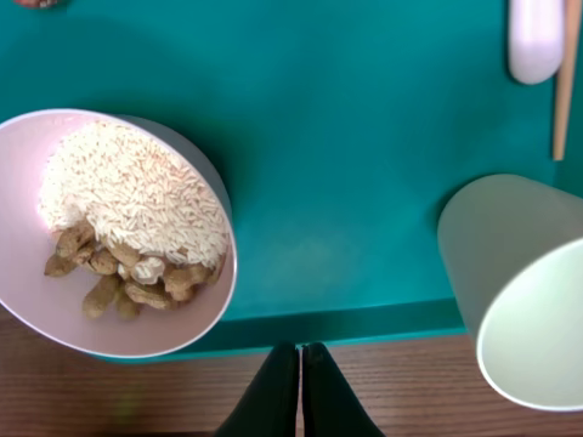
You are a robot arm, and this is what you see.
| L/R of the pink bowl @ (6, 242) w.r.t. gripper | left |
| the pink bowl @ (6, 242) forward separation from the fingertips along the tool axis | 3.5 inches |
